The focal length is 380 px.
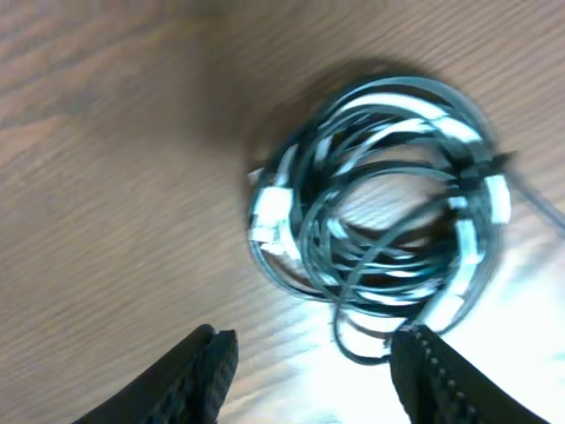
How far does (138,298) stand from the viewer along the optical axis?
0.215 meters

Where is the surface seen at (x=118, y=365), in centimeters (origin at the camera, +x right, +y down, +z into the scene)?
(-9.2, 8.7, 22.3)

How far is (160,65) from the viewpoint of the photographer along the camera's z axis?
0.196m

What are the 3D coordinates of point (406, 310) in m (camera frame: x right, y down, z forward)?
(0.066, 0.052, 0.197)

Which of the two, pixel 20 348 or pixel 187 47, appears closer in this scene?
pixel 187 47

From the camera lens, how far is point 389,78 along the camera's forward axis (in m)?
0.182

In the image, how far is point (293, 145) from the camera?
18.9 centimetres

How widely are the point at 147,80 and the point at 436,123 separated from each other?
0.145 m

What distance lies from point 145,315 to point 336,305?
10.5 cm

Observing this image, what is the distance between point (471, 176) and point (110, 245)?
19.1cm

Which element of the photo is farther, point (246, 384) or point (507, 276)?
point (246, 384)

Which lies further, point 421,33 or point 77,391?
point 77,391

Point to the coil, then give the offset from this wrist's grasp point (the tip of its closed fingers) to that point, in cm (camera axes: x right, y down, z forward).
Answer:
(376, 212), offset (4.2, -3.4, 10.1)

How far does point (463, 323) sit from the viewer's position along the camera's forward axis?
0.657 ft

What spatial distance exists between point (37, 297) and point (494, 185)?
0.250 meters

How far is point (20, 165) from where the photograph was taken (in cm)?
21.0

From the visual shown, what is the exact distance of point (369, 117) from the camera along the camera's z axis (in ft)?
0.604

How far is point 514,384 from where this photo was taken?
0.203 meters
